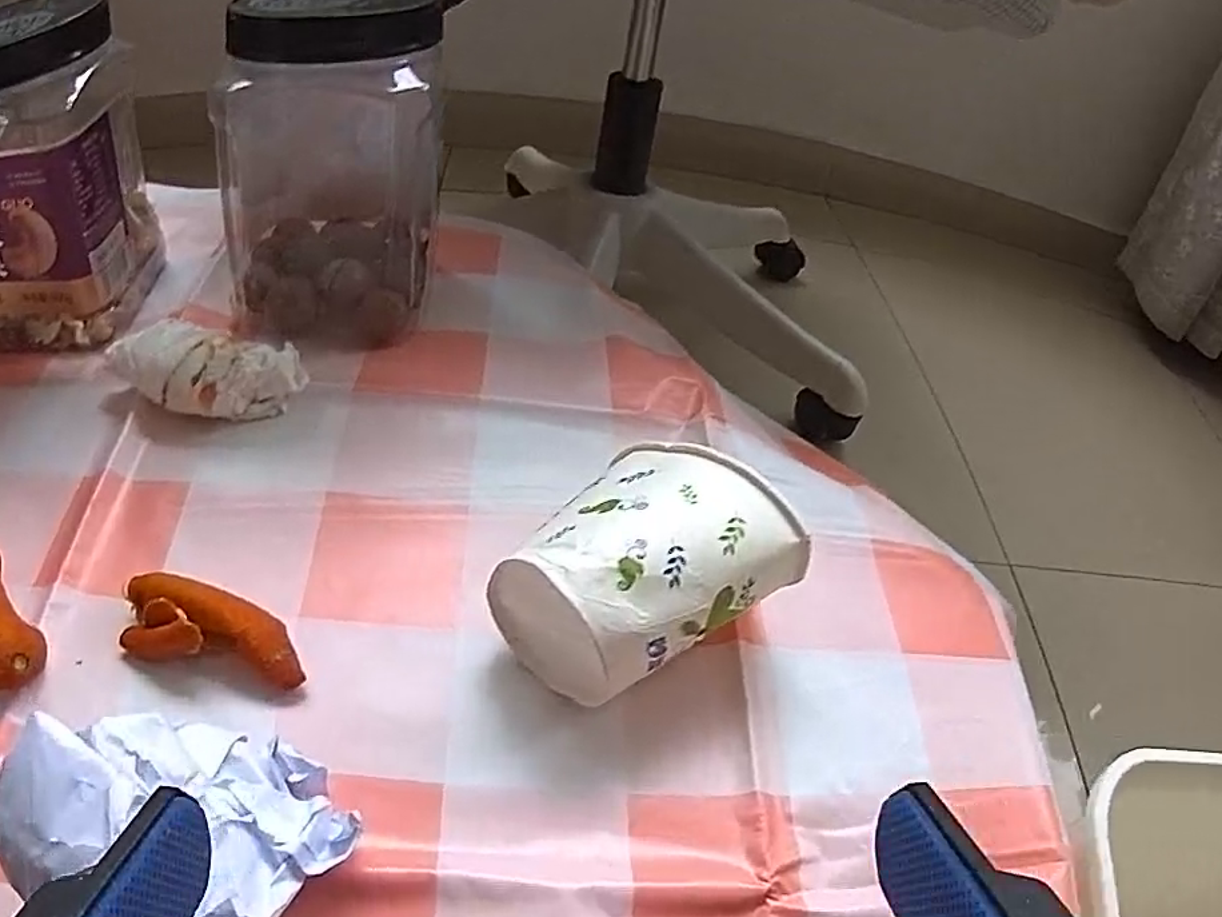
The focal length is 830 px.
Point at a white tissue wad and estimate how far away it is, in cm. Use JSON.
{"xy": [187, 367], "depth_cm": 30.6}
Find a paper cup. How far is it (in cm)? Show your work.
Position in the image: (677, 535)
Opposite edges: (508, 643), (764, 482)
Size in the image = sqrt((764 - 508)^2 + (643 - 482)^2) = 302 px
Actual size: about 9.7 cm
Distance = focal length * actual size / size in the image = 830 * 9.7 / 302 = 26.7 cm
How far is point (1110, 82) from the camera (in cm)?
93.9
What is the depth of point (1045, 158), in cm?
107.5
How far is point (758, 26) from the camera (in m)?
0.982
